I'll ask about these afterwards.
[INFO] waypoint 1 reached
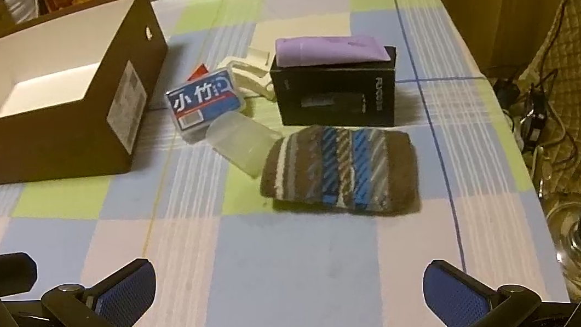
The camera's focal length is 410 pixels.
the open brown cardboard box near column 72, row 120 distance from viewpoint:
39.2 cm.
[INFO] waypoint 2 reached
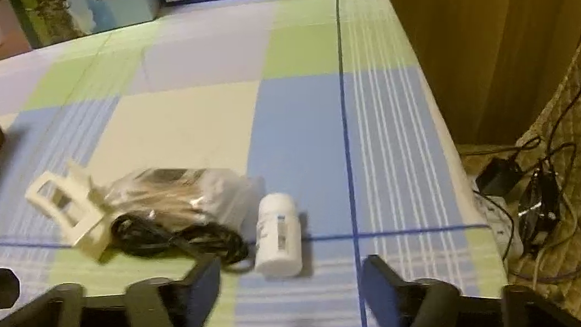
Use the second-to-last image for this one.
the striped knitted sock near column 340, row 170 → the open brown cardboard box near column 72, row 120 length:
28.4 cm.
